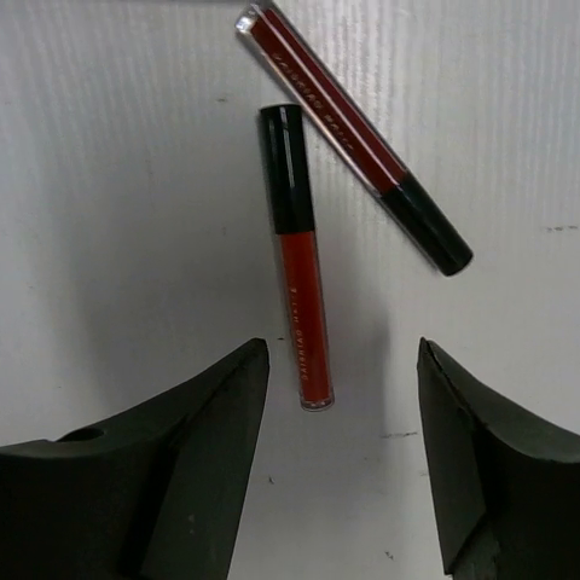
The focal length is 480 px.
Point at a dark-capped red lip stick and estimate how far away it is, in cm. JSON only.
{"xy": [262, 24], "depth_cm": 13.4}
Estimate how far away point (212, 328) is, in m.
0.166
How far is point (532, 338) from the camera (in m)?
0.192
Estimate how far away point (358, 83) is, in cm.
15.0
